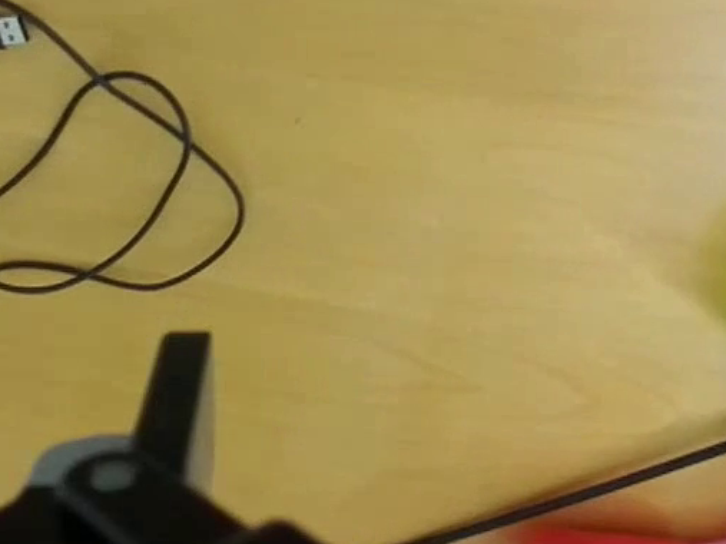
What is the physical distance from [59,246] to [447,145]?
7.78 inches

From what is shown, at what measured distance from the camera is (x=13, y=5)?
0.441 meters

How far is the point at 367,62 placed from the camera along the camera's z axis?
0.457m

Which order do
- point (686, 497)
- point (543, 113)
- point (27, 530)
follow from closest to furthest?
point (27, 530) → point (543, 113) → point (686, 497)

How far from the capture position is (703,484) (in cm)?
59.7

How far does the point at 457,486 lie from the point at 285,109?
0.252m

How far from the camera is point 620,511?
611mm

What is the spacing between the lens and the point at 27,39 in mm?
452

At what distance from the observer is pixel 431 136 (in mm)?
476

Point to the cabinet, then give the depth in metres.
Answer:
(440, 96), 0.465 metres

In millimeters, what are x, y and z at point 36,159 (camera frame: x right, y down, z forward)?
(-154, -53, 485)

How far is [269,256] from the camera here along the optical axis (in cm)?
51.5

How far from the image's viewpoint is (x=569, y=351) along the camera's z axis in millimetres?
546

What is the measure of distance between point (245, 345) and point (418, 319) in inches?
3.60

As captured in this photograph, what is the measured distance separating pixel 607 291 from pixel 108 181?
9.76 inches

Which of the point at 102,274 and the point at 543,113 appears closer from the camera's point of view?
the point at 543,113

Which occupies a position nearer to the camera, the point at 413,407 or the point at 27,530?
the point at 27,530

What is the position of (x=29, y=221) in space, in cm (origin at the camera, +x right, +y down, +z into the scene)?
(-16.4, -2.5, 50.6)
